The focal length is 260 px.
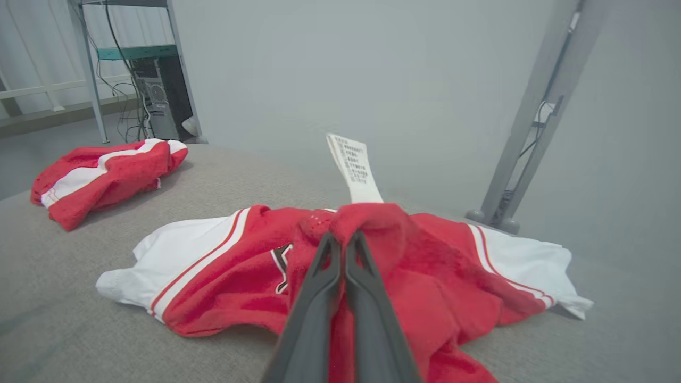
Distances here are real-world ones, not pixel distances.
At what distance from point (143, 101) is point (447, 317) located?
1696 millimetres

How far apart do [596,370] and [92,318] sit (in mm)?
384

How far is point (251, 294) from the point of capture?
0.649 ft

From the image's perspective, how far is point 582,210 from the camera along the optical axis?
19.47 inches

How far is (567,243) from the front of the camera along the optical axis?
53.1 cm

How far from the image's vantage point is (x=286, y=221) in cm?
25.0

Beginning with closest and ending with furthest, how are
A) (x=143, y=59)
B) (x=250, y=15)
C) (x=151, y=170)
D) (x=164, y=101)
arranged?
(x=151, y=170)
(x=250, y=15)
(x=143, y=59)
(x=164, y=101)

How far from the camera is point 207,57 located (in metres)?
0.789

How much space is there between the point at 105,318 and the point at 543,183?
679 millimetres

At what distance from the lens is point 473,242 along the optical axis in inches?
9.96

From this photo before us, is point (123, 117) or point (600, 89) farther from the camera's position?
point (123, 117)

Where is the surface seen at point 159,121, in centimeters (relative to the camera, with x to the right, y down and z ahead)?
(-98.6, -48.8, 141.0)

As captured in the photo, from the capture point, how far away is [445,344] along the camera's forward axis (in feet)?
0.565

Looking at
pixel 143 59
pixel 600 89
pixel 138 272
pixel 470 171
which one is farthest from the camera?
pixel 143 59

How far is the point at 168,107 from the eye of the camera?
1353 mm

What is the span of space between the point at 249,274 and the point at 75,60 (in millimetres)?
2435

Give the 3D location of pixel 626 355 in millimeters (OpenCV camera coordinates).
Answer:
(220, 111, 189)

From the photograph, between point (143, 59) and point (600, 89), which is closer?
point (600, 89)

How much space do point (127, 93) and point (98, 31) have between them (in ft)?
1.151

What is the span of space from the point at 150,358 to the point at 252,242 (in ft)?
0.350

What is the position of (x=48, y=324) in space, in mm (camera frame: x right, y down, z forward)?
(-233, 91, 197)

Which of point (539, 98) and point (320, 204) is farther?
point (539, 98)

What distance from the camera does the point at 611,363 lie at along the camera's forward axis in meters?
0.183
